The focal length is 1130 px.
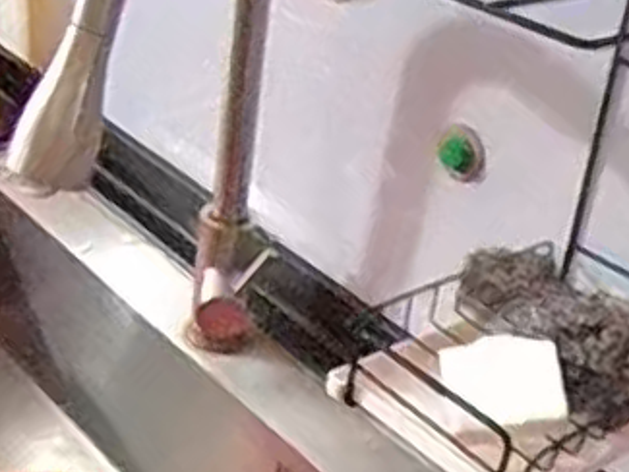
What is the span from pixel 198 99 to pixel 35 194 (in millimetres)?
206

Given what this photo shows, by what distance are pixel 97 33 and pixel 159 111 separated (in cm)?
58.7

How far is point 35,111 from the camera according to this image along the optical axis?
66.8cm

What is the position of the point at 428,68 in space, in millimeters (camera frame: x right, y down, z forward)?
(80, -117, 794)

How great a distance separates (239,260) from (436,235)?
0.166m

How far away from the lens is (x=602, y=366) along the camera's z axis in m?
0.609

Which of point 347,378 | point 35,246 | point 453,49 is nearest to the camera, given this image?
point 347,378

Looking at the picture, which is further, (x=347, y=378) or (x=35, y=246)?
(x=35, y=246)

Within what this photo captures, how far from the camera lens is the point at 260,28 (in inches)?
31.52

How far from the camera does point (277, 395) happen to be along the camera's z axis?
0.936 m

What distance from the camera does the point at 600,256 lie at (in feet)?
2.390

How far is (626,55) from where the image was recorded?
67.6 cm

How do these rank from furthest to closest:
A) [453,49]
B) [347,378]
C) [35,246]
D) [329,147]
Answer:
[35,246], [329,147], [453,49], [347,378]

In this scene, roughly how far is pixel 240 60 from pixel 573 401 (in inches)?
14.20

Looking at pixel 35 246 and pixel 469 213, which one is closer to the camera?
pixel 469 213

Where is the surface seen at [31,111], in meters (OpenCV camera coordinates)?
(-0.168, -0.074, 0.667)

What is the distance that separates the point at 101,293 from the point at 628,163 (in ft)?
4.995

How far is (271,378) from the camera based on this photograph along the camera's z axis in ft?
3.065

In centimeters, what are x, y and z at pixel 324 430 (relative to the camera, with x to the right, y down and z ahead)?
(0.8, 16.2, 93.9)

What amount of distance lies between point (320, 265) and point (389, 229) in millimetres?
84

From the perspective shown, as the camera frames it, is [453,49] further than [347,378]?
Yes

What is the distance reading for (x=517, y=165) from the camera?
769mm

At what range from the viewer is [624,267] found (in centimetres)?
71.8
